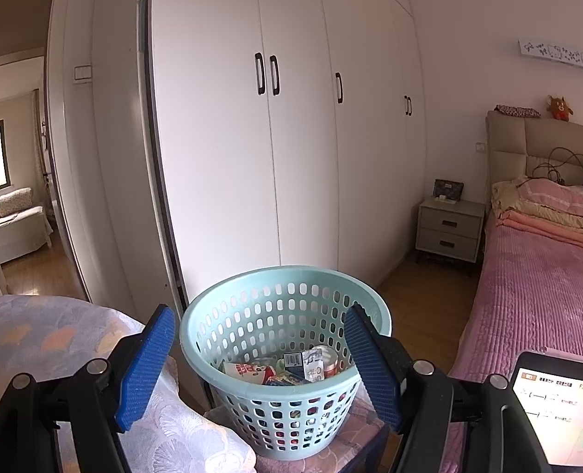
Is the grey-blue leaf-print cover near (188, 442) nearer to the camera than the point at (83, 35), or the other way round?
The grey-blue leaf-print cover near (188, 442) is nearer the lens.
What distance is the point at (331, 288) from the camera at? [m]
0.442 m or so.
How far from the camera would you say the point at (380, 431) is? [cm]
The camera is 39.1 cm from the point at (380, 431).
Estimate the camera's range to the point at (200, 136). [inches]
23.3 in.
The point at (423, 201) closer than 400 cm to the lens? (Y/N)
Y
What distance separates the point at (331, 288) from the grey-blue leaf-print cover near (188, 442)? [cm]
That's roughly 30.8 cm.
